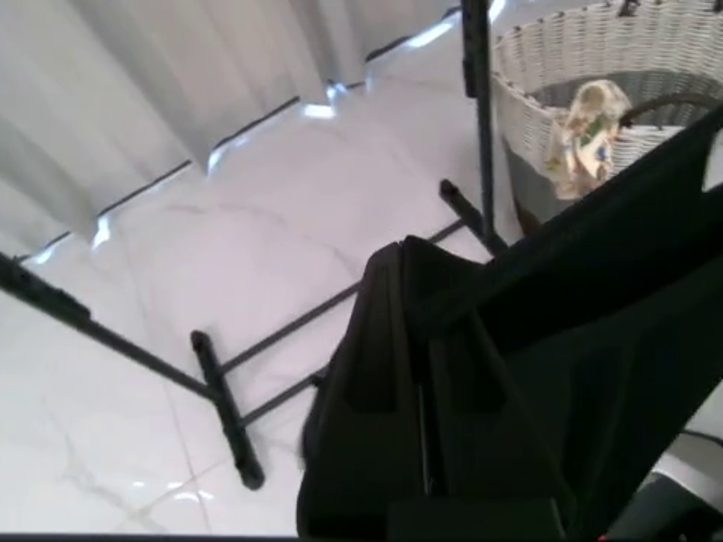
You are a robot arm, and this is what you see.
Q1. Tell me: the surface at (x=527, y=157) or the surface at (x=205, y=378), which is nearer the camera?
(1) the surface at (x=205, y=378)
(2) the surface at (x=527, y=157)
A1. 2

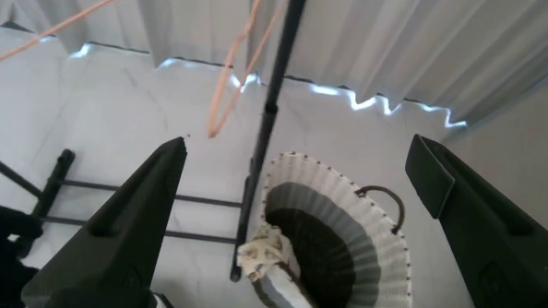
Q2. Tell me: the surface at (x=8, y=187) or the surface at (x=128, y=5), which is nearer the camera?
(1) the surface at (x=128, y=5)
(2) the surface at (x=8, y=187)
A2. 2

